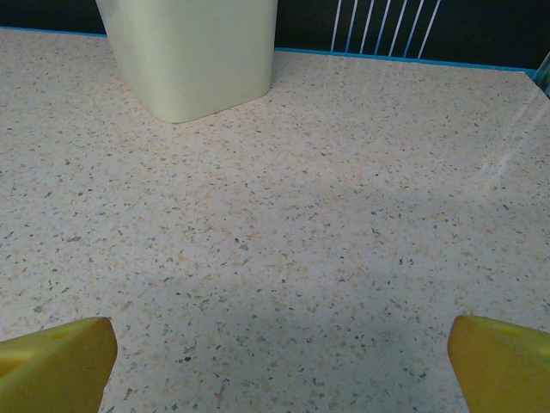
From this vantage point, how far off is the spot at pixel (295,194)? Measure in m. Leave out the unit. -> 0.234
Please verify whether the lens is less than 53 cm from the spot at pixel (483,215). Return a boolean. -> true
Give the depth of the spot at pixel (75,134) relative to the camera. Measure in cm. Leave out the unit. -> 26.5
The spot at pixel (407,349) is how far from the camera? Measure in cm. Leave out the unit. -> 16.6
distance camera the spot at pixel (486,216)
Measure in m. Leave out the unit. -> 0.231
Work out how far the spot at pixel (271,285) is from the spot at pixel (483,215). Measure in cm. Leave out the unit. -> 15.7
